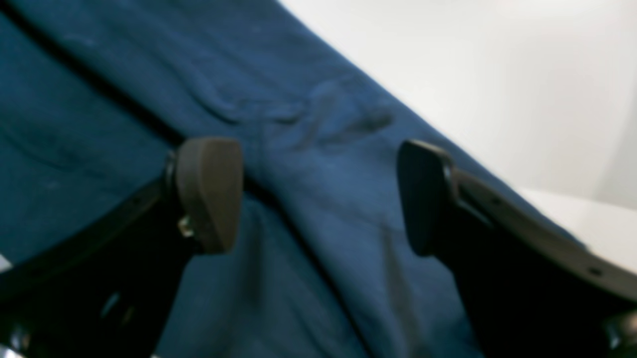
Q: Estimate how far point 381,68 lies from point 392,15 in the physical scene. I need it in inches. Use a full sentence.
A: Point 392,15 and point 381,68 sit about 1.4 inches from each other.
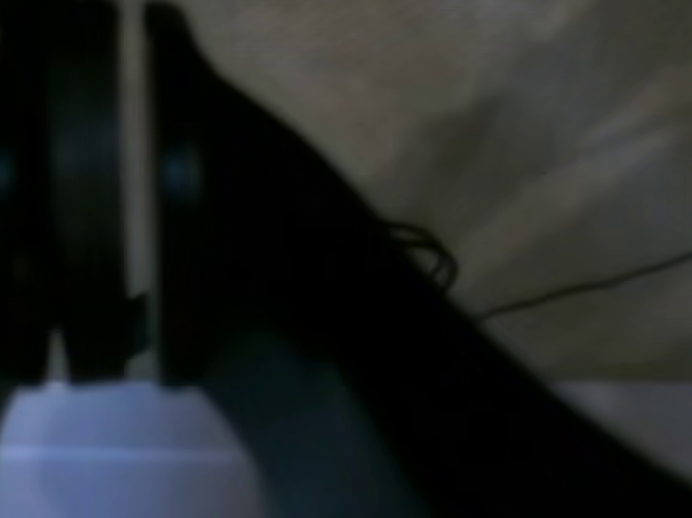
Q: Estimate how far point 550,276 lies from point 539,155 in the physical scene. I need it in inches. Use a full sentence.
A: Point 539,155 and point 550,276 sit about 7.2 inches from each other.
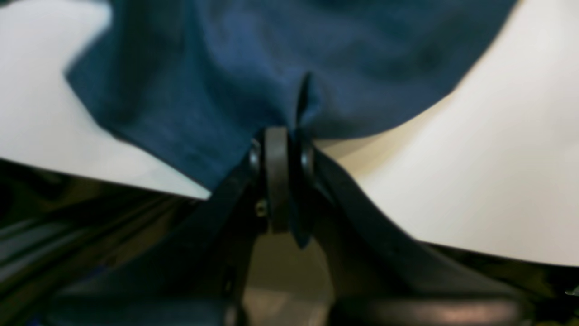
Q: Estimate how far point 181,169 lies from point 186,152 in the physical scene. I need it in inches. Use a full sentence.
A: Point 186,152 and point 181,169 sit about 0.4 inches from each other.
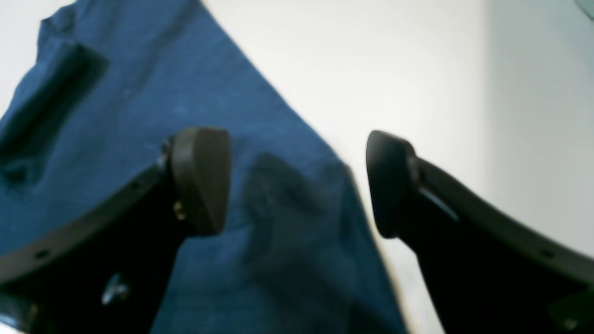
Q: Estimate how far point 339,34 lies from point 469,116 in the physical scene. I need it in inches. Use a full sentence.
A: Point 469,116 and point 339,34 sit about 3.5 inches from each other.
